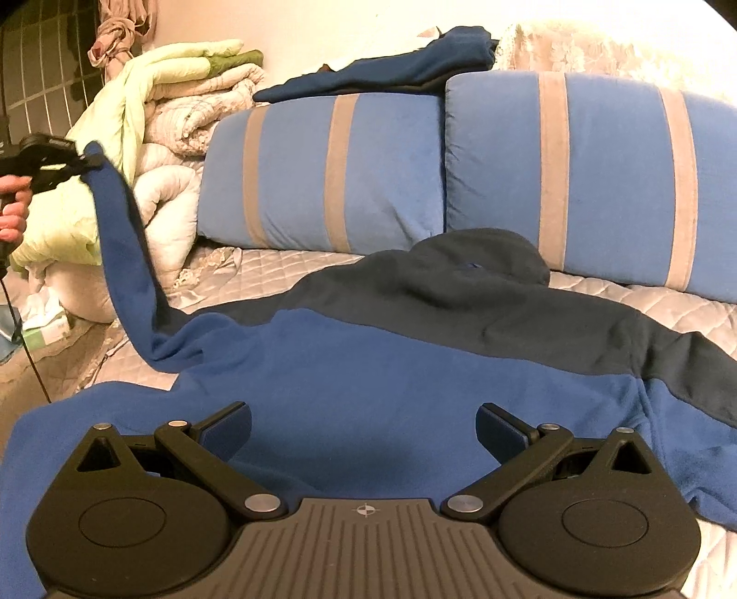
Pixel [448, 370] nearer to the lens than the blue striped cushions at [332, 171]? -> yes
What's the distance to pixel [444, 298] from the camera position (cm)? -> 39.4 centimeters
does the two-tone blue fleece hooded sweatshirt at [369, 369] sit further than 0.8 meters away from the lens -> no
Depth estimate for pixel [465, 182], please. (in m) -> 0.481 meters
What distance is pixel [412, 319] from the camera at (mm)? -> 394 millimeters
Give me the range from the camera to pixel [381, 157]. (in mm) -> 531 millimeters
